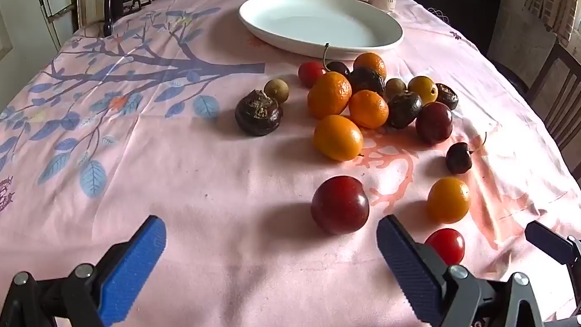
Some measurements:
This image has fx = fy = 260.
> Does the width of the red plum exceed 0.016 m?
yes
> Depth reading at the tabletop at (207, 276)?
0.144 m
